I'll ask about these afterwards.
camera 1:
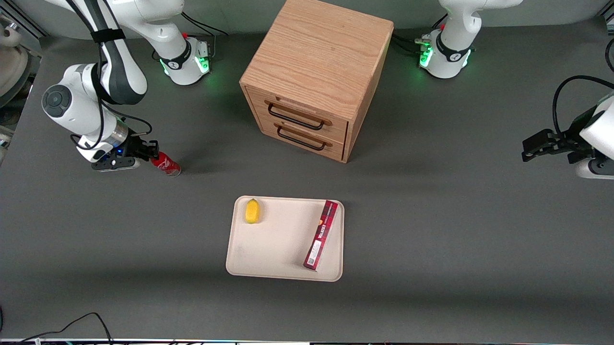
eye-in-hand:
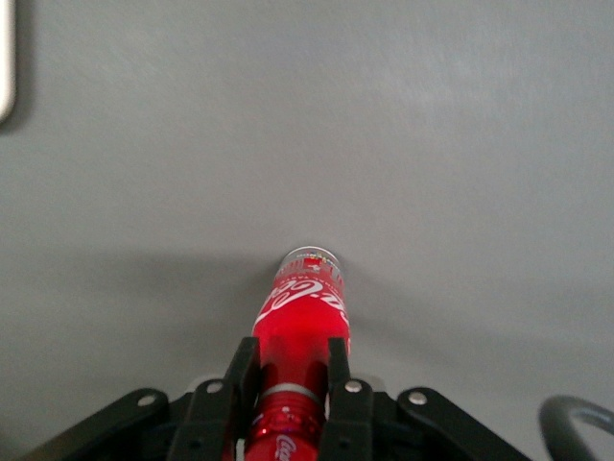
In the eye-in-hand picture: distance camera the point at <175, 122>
277 mm
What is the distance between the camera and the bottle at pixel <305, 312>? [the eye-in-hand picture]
163 mm
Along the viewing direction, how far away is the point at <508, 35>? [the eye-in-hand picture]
261 mm
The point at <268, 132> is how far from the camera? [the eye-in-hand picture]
277 mm
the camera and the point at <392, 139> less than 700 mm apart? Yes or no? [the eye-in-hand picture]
yes
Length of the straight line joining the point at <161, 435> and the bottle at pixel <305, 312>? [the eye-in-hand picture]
87 mm
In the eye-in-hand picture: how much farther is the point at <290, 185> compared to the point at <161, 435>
200 mm
